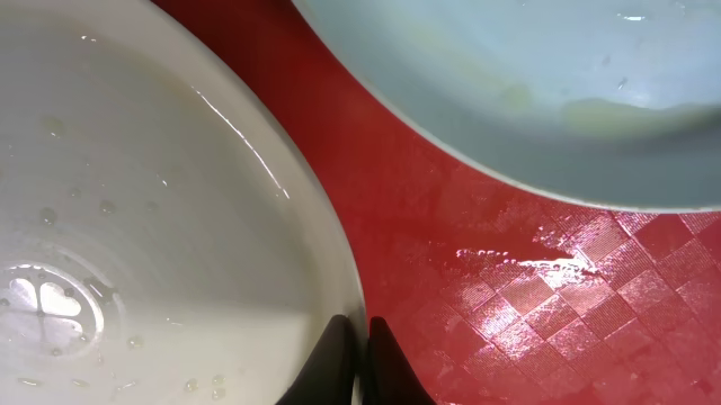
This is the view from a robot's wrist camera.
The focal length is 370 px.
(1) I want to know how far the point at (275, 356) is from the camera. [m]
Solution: ~0.106 metres
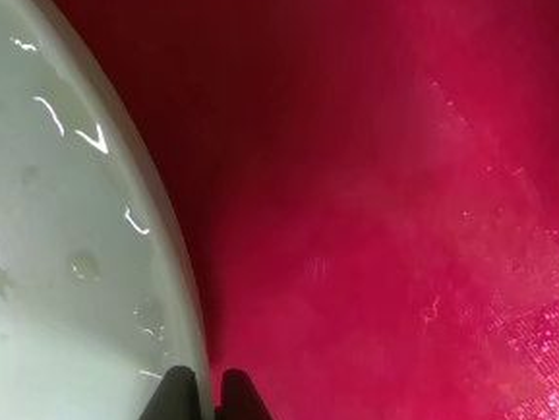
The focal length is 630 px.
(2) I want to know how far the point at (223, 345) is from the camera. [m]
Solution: ~0.109 metres
